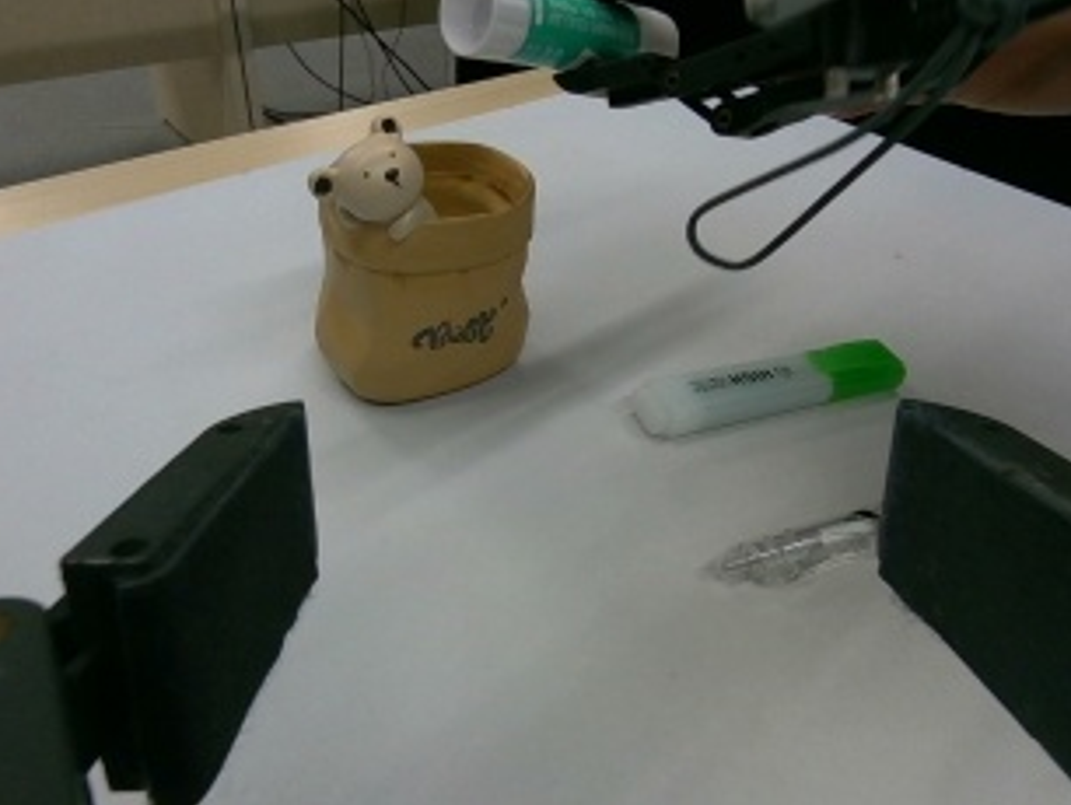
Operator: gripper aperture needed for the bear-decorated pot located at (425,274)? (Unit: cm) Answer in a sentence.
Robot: The real width of the bear-decorated pot located at (425,274) is roughly 7.1 cm.
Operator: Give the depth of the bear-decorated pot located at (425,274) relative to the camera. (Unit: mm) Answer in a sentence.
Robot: The bear-decorated pot located at (425,274) has a depth from the camera of 258 mm.
